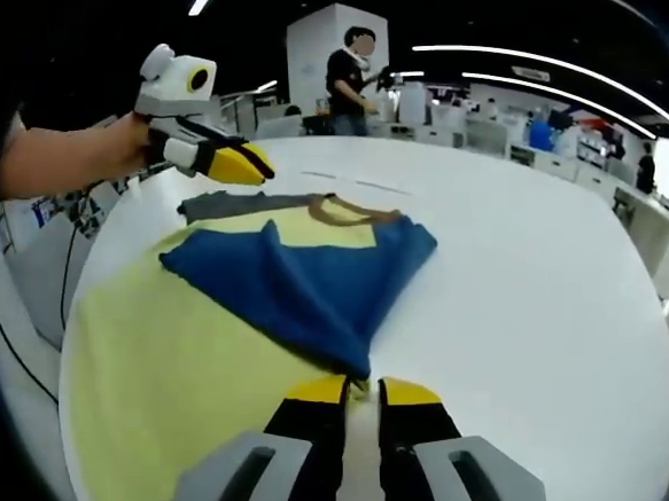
Query: how far is it the white table located at 526,268 to the yellow shirt located at 171,359
Result: 0.320 metres.
Query: What depth would a depth sensor at the camera report for the brown collar located at 349,210?
Result: 0.317 metres.
Query: Would you say the yellow shirt located at 171,359 or the grey sleeve located at 223,205 is farther from the camera?
Result: The grey sleeve.
Query: Please report the distance between the lens and the white table located at 526,268.
Result: 0.185 metres.
Query: Point 438,258 and point 305,88: which of them is farther from the lens?
Result: Point 305,88.
Query: What is the depth value of point 535,222?
Result: 0.264 metres.
